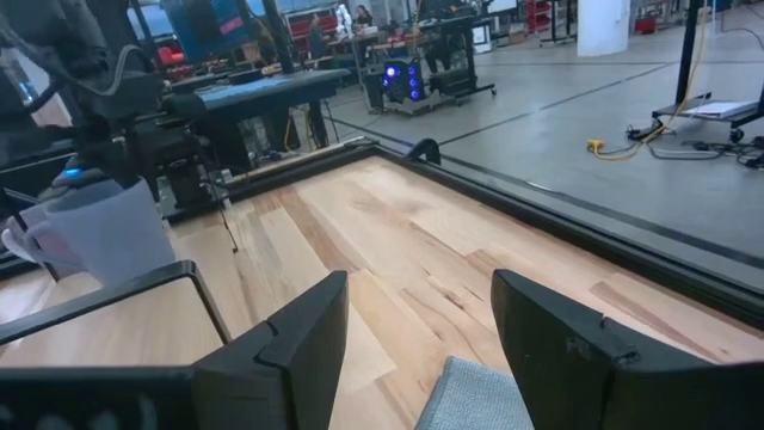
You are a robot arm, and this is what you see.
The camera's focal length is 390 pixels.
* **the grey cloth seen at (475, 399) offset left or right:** 1.9 inches right
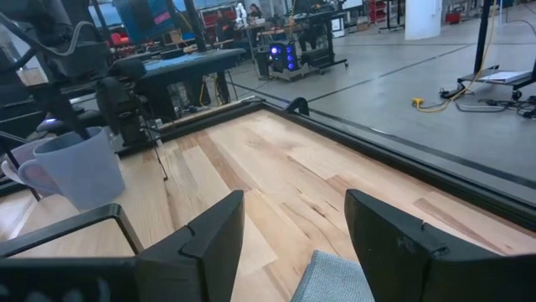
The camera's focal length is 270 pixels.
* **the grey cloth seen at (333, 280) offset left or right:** 1.9 inches right
